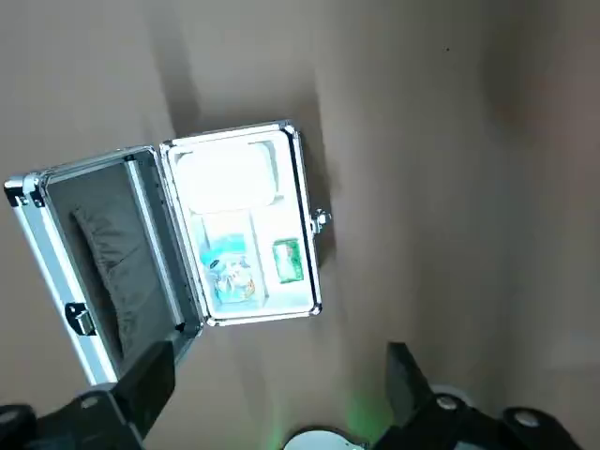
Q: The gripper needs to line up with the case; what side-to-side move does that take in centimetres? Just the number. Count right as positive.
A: -16.9
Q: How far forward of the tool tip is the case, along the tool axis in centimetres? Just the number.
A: 30.3
